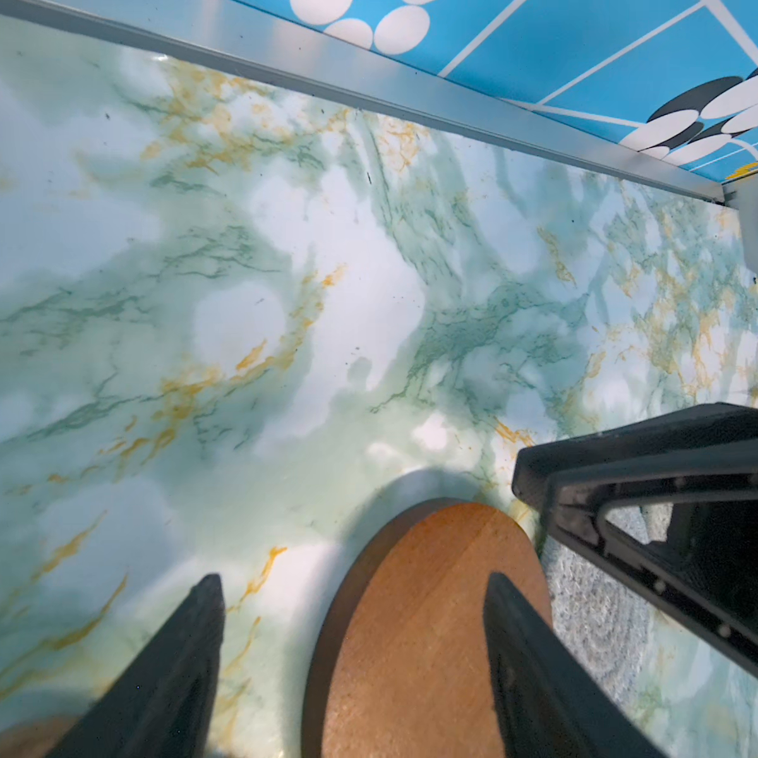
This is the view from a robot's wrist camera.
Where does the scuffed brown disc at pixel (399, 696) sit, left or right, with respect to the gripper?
Right.
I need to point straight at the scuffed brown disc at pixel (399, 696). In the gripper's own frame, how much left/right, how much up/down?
16mm to the right, 59mm down.
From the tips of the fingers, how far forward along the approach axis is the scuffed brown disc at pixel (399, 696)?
About 10mm.
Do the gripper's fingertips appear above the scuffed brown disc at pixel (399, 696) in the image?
Yes.
